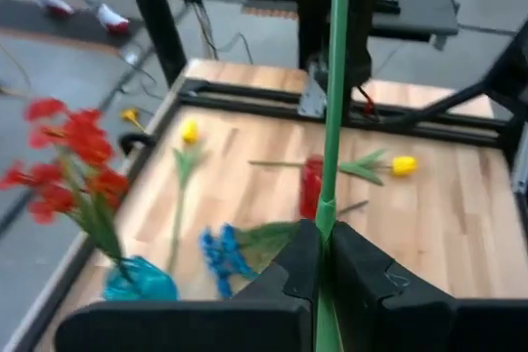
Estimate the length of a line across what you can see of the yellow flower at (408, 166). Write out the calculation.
Real size ≈ 4.6 cm
Edge pixels: (392, 166), (417, 166)
Size in pixels = 417 − 392 = 25 px
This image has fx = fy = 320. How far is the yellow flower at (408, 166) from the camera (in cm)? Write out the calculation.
Depth = focal length × real size ÷ size in pixels = 320 × 4.6 ÷ 25 = 58.9 cm
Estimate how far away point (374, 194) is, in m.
0.601
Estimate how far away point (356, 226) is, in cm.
56.2
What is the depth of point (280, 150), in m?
0.663
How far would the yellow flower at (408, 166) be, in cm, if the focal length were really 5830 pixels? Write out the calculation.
Depth = focal length × real size ÷ size in pixels = 5830 × 4.6 ÷ 25 = 1072.7 cm
